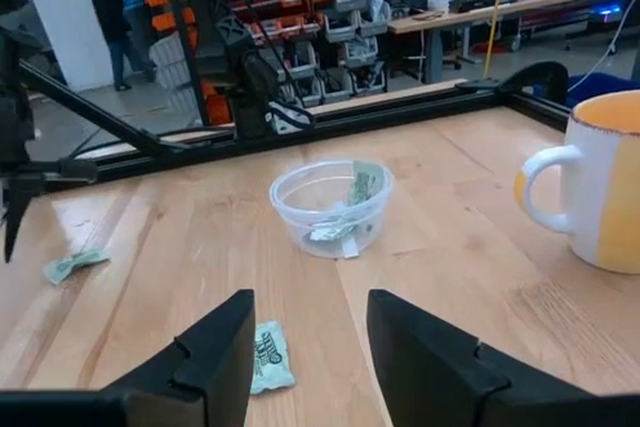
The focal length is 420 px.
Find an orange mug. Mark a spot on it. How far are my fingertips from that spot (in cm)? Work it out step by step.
Where the fingertips would meet: at (308, 307), depth: about 10.9 cm
Orange mug: at (622, 181), depth: about 24.5 cm
Ahead = object depth - fingertip depth = 24.5 - 10.9 = 13.6 cm
Right of the fingertips: about 19.7 cm
Down from the fingertips: about -5.0 cm
Total distance = sqrt(ahead^2 + right^2 + down^2) = sqrt(13.6^2 + 19.7^2 + (-5.0)^2) = 24.5 cm
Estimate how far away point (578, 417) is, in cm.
4.3
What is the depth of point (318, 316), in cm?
30.4
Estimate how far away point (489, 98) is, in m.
0.601
